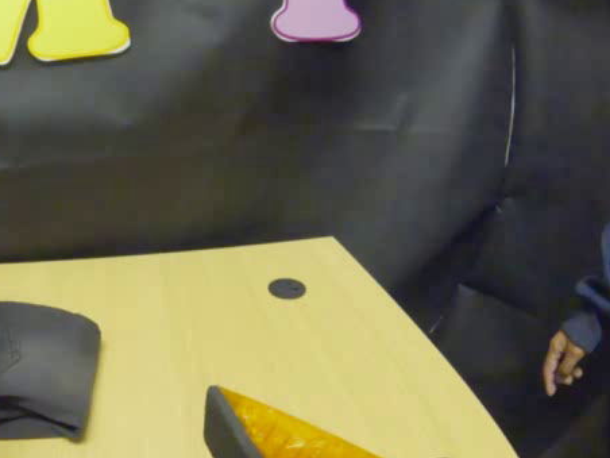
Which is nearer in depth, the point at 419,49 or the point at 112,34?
point at 112,34

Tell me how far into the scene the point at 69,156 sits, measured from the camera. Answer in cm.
55.1

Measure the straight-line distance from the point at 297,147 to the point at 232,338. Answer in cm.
36.2

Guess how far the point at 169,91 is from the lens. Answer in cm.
57.0

